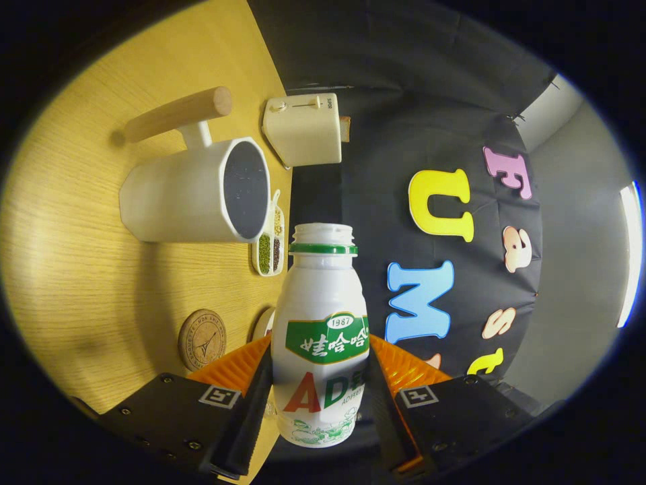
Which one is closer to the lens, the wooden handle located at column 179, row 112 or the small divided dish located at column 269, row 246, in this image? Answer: wooden handle
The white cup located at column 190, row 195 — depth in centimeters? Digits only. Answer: 9.0
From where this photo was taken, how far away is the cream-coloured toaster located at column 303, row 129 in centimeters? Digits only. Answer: 38.8
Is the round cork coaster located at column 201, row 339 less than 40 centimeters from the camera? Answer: Yes.
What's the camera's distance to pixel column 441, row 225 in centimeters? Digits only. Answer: 72.1
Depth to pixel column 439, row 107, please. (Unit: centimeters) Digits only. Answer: 75.8
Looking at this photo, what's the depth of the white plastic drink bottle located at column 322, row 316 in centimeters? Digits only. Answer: 9.5
